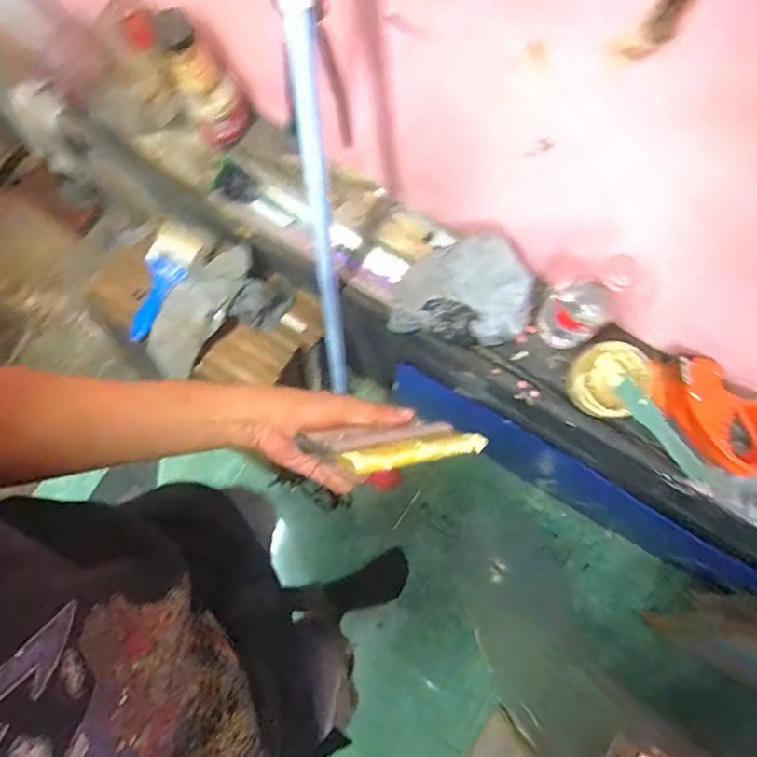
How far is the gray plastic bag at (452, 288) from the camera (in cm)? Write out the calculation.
Edge pixels: (392, 290), (533, 290)
True span across the line of sight ≈ 17.9 cm
Apparent span = 533 - 392 = 141 px
Focal length ≈ 560 px
Depth = focal length * true span / apparent span = 560 * 17.9 / 141 = 71.1 cm
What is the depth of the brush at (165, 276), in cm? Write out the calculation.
Edge pixels: (188, 228), (128, 337)
True span across the line of sight ≈ 21.9 cm
Apparent span = sqrt((188 - 128)^2 + (337 - 228)^2) = 124 px
Depth = focal length * true span / apparent span = 560 * 21.9 / 124 = 98.9 cm
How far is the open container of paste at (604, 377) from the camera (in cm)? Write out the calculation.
Edge pixels: (564, 379), (650, 379)
True span across the line of sight ≈ 10.9 cm
Apparent span = 650 - 564 = 86 px
Depth = focal length * true span / apparent span = 560 * 10.9 / 86 = 71.0 cm
